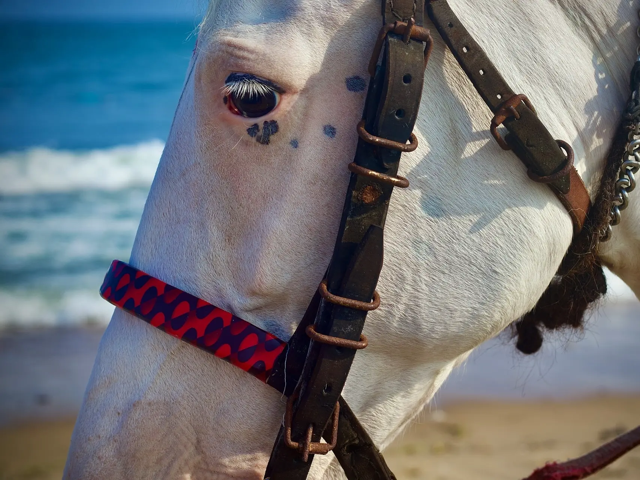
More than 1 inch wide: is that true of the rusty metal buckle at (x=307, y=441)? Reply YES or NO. YES
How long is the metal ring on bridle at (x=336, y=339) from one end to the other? 1.6 inches
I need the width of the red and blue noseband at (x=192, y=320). 1.2 inches
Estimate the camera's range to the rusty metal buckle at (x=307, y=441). 24.1 inches
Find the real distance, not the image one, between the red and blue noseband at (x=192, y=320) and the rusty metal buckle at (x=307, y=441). 4.6 inches
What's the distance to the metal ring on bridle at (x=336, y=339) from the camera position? 23.4 inches
